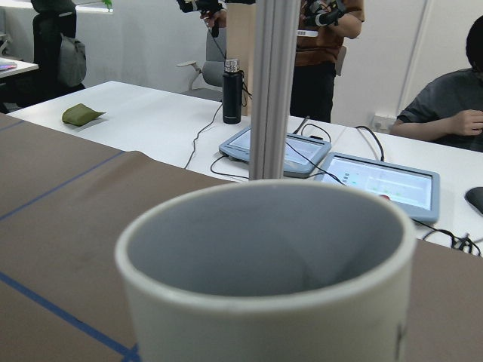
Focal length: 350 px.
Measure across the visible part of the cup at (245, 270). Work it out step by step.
True size ≈ 7.7 cm
Edges: (119, 270), (410, 270)
Size in the image = 410 - 119 = 291 px
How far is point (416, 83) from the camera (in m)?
2.21
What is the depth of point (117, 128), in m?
1.25
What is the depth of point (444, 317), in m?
0.47
